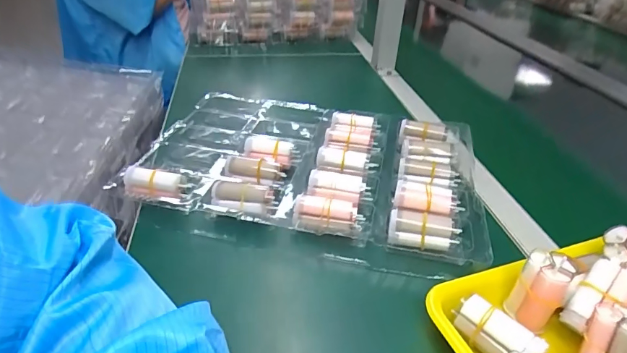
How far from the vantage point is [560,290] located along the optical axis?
0.32 m

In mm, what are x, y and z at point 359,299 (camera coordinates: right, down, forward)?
(41, 109, 365)

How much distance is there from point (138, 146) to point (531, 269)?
0.55 meters

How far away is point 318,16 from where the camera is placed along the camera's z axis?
0.99 metres

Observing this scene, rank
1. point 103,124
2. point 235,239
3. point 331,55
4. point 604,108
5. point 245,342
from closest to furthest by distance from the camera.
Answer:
point 245,342 < point 235,239 < point 103,124 < point 331,55 < point 604,108

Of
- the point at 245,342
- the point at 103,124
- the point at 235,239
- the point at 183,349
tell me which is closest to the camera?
the point at 183,349

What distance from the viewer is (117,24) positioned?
117.9 centimetres

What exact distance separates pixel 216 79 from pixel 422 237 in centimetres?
71.7

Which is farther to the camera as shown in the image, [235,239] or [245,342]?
[235,239]

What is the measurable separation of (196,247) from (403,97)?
66.1 cm

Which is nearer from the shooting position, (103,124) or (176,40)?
(103,124)

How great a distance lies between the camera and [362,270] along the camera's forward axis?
15.68 inches

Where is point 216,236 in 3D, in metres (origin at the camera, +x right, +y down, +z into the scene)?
(-0.101, 0.062, 0.427)

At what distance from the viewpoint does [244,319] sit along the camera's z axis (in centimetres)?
35.6

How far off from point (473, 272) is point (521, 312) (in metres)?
0.05

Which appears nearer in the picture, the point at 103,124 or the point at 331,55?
the point at 103,124

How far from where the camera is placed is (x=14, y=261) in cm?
23.8

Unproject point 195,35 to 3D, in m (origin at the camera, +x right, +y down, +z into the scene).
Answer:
(-0.277, -0.329, 0.963)

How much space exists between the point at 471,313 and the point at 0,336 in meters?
0.32

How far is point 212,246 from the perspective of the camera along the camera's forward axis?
425 mm

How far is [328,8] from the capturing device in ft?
3.48

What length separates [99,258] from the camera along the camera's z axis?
12.04 inches

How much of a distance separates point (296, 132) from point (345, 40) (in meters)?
0.54
